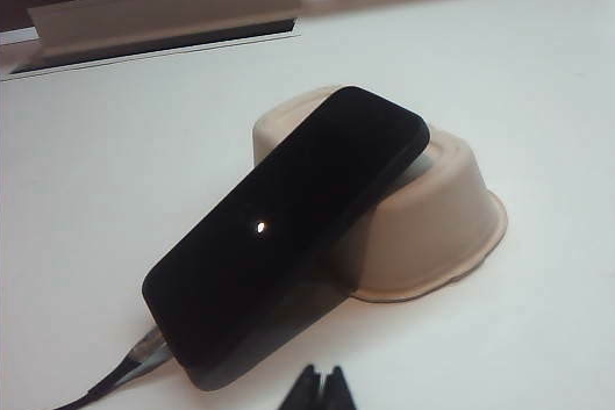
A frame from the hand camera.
Let me know the length of the phone.
Answer: approximately 16.3cm
Before I pick it up, is the phone wider than 20cm?
Answer: no
For this image, determine the depth of the phone.
Answer: approximately 24.9cm
